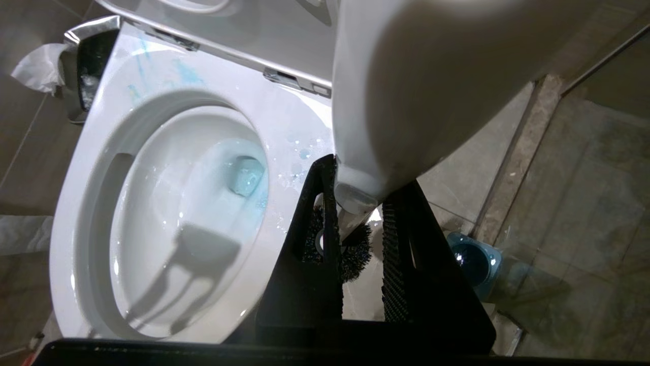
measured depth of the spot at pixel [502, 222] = 27.1 inches
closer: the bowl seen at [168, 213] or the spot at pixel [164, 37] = the spot at pixel [164, 37]
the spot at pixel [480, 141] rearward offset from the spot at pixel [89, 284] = 11.1 inches
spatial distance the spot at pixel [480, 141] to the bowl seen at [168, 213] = 27.2 inches
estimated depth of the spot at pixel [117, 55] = 19.5 inches
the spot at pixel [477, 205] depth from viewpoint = 29.4 inches
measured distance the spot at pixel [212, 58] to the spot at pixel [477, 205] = 24.6 inches
